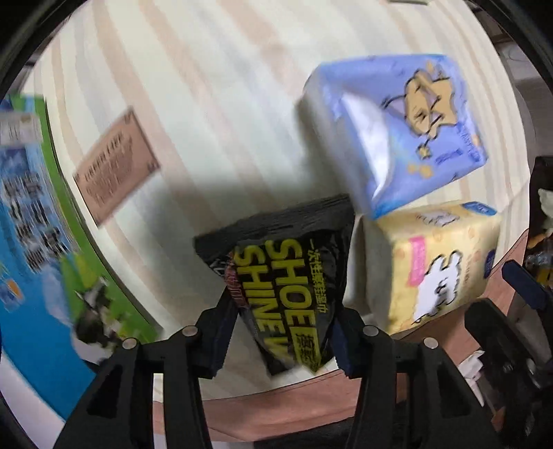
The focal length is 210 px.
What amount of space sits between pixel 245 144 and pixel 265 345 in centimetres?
11.4

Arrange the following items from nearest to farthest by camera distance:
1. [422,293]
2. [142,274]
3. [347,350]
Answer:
[347,350], [422,293], [142,274]

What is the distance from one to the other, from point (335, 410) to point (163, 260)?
237 millimetres

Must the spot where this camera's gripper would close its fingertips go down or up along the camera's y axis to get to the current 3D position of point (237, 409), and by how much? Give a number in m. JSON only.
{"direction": "down", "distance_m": 0.157}

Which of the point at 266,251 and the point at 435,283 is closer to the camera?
the point at 266,251

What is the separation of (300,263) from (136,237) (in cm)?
11.9

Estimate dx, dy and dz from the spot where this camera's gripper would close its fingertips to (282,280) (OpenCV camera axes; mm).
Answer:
(1, -16, -47)

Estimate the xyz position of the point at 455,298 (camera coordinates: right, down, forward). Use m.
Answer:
(0.135, 0.050, 0.115)

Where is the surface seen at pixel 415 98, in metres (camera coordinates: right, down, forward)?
(0.068, -0.067, 0.073)

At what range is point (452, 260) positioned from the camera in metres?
0.103

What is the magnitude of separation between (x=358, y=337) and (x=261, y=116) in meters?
0.119

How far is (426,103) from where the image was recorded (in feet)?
0.240

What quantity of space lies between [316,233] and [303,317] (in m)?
0.041

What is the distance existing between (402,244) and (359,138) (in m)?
0.057

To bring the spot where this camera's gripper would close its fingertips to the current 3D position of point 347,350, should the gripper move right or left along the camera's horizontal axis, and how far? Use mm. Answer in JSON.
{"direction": "right", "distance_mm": 26}

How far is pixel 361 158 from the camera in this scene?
0.085 m

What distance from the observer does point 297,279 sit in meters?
0.082

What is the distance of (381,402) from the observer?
1.56 inches

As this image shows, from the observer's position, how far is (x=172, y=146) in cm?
10.7

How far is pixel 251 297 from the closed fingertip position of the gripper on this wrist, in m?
0.041

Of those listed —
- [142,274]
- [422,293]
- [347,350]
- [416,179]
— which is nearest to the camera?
[347,350]

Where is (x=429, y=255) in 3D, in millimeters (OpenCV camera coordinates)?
(87, 13, 99)

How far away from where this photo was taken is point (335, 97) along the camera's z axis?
7.5 cm

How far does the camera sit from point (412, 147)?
83 mm

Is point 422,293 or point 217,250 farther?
point 422,293

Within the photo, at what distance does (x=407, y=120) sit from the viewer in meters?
0.078

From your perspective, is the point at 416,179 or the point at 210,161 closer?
the point at 416,179
